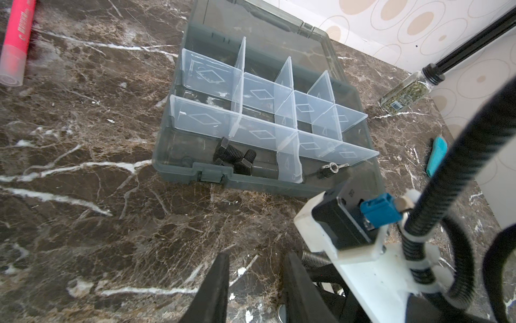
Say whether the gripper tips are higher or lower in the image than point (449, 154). Lower
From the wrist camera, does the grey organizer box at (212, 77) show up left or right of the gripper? Left
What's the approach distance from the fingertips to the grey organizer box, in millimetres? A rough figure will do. Roughly 194 mm
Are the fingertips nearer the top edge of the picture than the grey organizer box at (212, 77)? No
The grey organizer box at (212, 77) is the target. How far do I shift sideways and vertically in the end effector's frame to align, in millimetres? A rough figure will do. 53 mm left, then 72 mm up
